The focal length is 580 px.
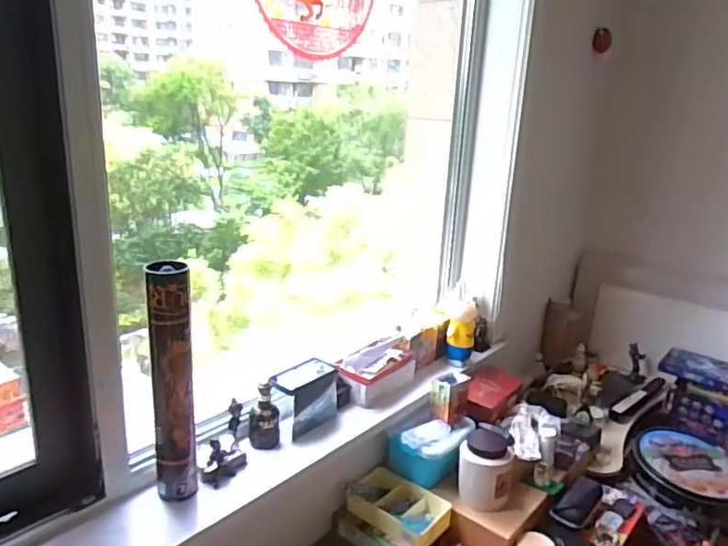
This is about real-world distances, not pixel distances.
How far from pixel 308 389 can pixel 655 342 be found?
4.142 ft

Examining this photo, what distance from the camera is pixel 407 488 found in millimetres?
1262

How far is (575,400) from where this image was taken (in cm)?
169.7

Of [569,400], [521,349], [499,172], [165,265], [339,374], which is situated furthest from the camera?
[521,349]

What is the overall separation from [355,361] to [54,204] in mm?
678

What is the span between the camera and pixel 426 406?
1318 millimetres

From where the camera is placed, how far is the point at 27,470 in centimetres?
90.1

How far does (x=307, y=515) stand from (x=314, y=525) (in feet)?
0.123

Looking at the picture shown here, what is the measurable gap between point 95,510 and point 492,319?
1.046 metres

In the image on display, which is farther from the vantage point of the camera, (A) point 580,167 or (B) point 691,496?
(A) point 580,167

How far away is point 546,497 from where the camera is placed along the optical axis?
124.7cm

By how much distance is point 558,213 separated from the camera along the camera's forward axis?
2.009 metres

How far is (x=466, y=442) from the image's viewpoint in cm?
123.9

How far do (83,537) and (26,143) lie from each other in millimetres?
619

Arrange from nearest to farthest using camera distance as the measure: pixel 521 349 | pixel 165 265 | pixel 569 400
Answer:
pixel 165 265
pixel 569 400
pixel 521 349

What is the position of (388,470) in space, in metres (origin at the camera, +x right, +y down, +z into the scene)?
(0.054, 0.443, 1.299)

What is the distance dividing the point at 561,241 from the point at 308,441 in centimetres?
124.6

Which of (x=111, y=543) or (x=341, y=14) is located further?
(x=341, y=14)

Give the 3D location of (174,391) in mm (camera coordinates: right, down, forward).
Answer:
(-296, 186, 897)

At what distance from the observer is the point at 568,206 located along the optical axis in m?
2.038

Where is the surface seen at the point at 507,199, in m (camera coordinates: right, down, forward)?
(0.376, -0.192, 1.512)

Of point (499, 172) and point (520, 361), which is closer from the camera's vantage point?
point (499, 172)

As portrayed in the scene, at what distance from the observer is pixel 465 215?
1.576 m
